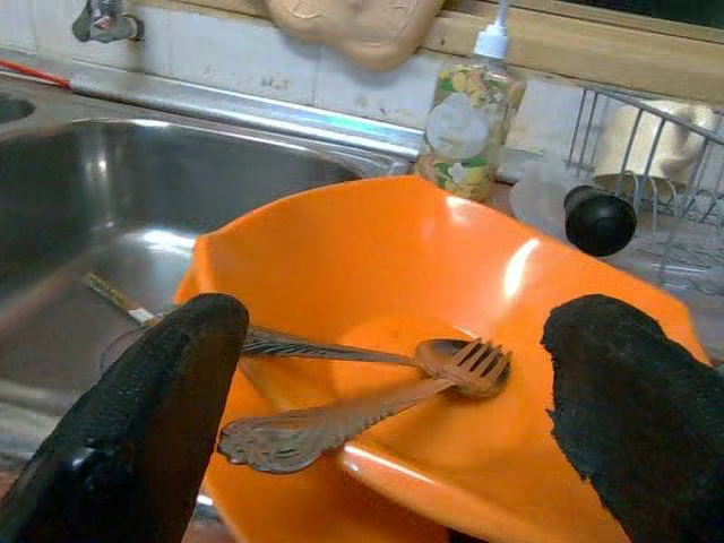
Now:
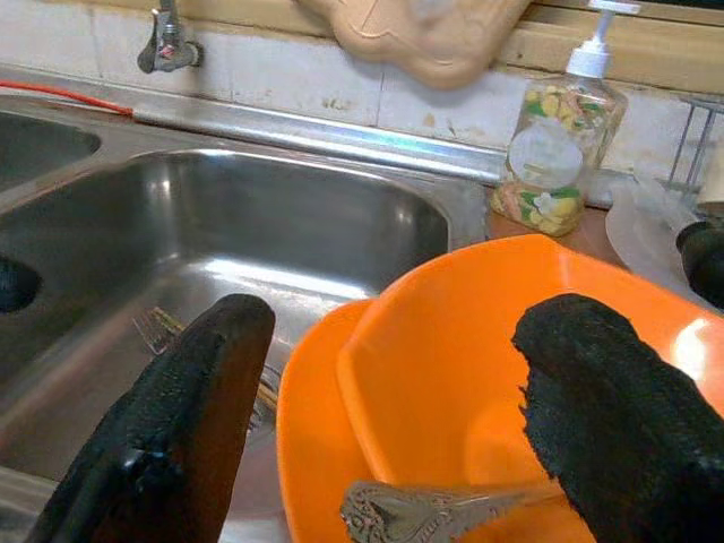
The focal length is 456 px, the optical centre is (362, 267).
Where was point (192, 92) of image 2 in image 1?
[132, 66]
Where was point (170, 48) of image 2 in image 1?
[106, 19]
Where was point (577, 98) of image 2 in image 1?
[481, 75]
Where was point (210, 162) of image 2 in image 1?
[146, 132]
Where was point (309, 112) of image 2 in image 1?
[249, 90]
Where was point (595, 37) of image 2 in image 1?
[497, 22]
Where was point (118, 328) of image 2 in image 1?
[48, 290]
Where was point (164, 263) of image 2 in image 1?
[98, 231]
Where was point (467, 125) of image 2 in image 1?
[397, 106]
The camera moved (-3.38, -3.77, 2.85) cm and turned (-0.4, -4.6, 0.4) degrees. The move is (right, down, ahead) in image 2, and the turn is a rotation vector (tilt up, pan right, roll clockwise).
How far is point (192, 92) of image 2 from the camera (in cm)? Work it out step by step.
Same point in image 1: (132, 66)
Lens distortion: small
Corrected for the turn = (132, 66) rotated by (0.4, 4.6, -0.4) degrees = (174, 71)
Disparity in y = 71 - 92 = -21 px
Pixels from centre = 71 - 267 = -196 px
Depth = (focal length * move down - pixels from centre * move ahead) / disparity = (456 * (-3.77) - (-196) * 2.85) / (-21) = (-1719.12 - (-558.6)) / (-21) = -1160.52 / (-21) = 55.3 cm
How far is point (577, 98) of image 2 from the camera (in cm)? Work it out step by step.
Same point in image 1: (481, 75)
Lens distortion: small
Corrected for the turn = (481, 75) rotated by (0.4, 4.6, -0.4) degrees = (520, 65)
Disparity in x = 520 - 577 = -57 px
Pixels from centre = 520 - 362 = 158 px
Depth = (focal length * move right - pixels from centre * move ahead) / disparity = (456 * (-3.38) - 158 * 2.85) / (-57) = (-1541.28 - 450.3) / (-57) = -1991.58 / (-57) = 34.9 cm
